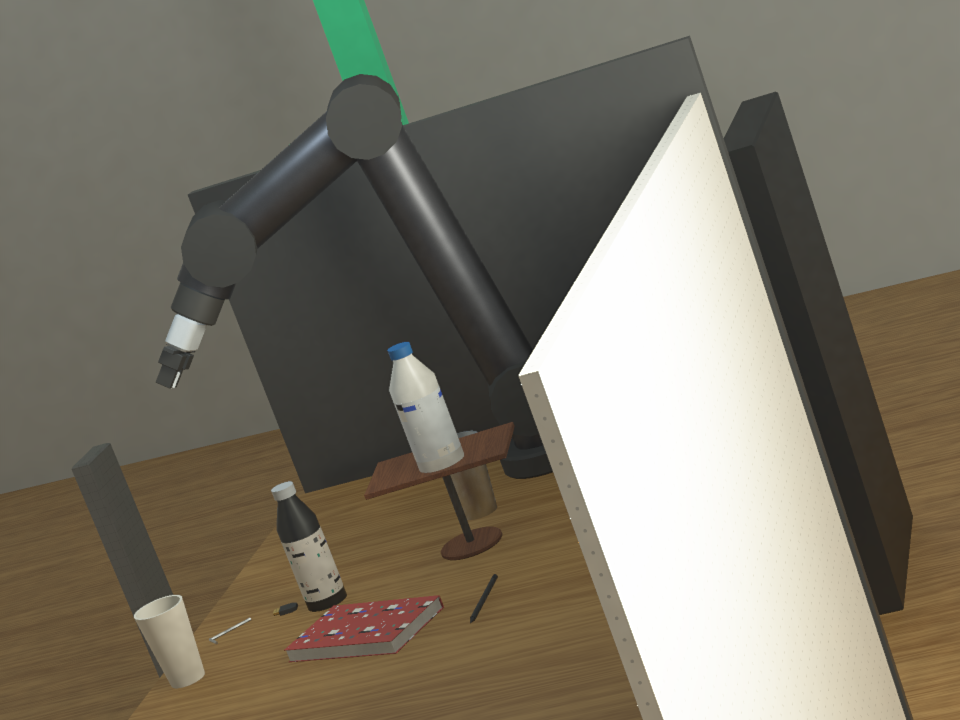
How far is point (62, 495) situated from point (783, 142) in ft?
11.68

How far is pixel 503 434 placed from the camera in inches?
114.68

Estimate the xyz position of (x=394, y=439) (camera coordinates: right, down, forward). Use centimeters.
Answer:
(-13.3, 12.4, 343.4)

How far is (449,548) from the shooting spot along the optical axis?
294.4 centimetres

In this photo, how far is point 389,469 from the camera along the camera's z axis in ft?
9.65

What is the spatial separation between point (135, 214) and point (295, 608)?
13.164 feet

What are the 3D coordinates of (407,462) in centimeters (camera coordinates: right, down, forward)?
(-9.7, 13.7, 294.3)

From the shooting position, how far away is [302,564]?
2.89 meters

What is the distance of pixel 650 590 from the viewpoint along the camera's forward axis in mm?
2202

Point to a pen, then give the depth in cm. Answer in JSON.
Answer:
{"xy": [483, 598], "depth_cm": 273.1}

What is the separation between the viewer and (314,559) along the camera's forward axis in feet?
9.49

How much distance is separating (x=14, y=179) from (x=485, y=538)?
4.30 m

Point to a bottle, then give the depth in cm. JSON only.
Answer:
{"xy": [307, 551], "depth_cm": 288.8}

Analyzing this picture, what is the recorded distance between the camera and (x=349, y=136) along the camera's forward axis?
9.836 feet

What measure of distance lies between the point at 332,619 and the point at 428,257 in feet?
1.80

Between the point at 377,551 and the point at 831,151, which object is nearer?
the point at 377,551

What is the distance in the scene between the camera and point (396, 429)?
11.246 feet

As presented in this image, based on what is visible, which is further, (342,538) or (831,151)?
(831,151)

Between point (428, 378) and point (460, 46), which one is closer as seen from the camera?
point (428, 378)
